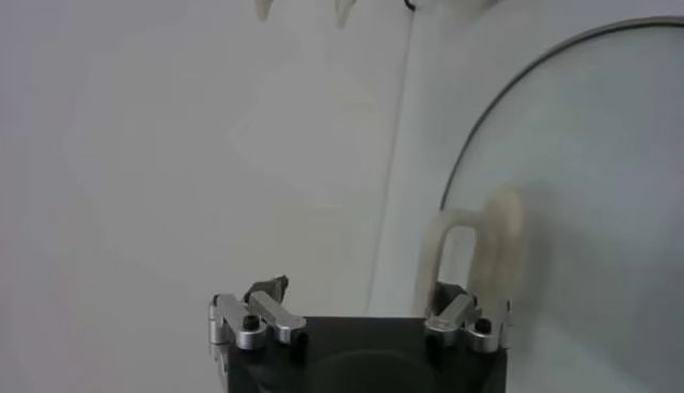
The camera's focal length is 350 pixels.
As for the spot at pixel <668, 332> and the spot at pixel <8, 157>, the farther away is the spot at pixel <8, 157>.
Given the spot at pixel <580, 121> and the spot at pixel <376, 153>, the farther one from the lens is the spot at pixel <376, 153>.
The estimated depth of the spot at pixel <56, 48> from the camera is 49 cm.
